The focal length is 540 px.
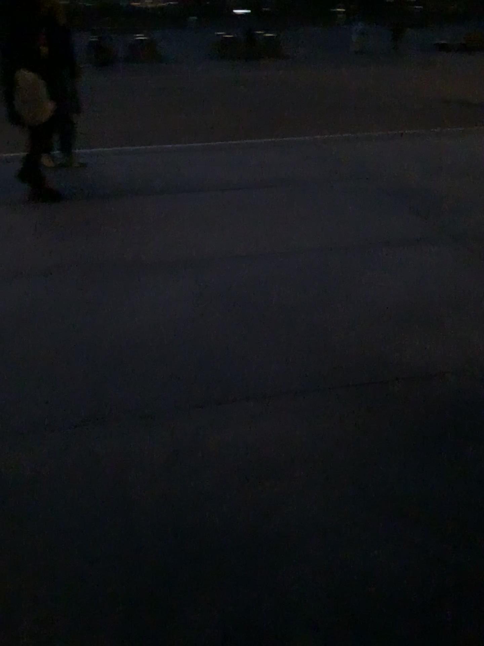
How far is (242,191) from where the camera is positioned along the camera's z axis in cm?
452

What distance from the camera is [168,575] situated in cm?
149

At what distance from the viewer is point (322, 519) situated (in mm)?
1647

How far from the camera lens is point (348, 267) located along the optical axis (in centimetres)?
322

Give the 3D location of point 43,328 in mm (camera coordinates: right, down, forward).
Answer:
(-976, 59, 2643)

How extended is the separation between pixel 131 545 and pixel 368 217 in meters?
3.04

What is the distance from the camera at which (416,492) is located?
5.70ft

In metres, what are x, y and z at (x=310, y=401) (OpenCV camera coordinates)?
(0.28, 0.34, 2.15)

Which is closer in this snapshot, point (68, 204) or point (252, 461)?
point (252, 461)

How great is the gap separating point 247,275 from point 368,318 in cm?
79

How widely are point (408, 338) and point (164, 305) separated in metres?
1.24

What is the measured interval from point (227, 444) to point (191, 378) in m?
0.42

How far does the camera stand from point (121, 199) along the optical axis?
439cm

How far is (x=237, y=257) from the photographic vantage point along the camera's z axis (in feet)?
11.0

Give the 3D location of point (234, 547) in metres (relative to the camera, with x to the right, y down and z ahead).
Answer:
(-0.02, 0.68, 1.57)

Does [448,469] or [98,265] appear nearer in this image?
[448,469]

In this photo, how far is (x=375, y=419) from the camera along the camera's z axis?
6.74ft

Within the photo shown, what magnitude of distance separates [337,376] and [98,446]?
3.34 ft

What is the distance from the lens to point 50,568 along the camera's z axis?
152 centimetres

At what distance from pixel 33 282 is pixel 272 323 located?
4.71 ft

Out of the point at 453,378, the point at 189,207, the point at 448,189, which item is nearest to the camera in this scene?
the point at 453,378

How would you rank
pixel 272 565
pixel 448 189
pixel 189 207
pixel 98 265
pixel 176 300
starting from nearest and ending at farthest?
1. pixel 272 565
2. pixel 176 300
3. pixel 98 265
4. pixel 189 207
5. pixel 448 189

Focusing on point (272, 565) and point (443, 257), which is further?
point (443, 257)
